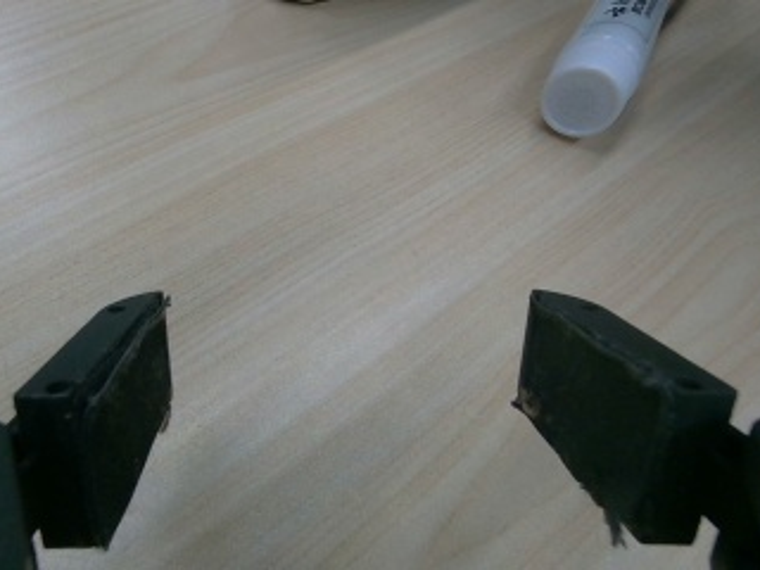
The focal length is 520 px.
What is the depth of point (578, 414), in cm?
8.1
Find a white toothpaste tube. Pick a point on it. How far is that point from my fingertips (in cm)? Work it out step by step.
Where the fingertips would meet: at (350, 319), depth: about 11.4 cm
White toothpaste tube: at (597, 70), depth: about 17.0 cm
Forward = object depth - fingertip depth = 17.0 - 11.4 = 5.6 cm
Right of the fingertips: about 8.7 cm
Down from the fingertips: about -7.9 cm
Total distance = sqrt(forward^2 + right^2 + down^2) = sqrt(5.6^2 + 8.7^2 + (-7.9)^2) = 13.0 cm
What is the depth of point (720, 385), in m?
0.06
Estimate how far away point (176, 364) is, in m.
0.13
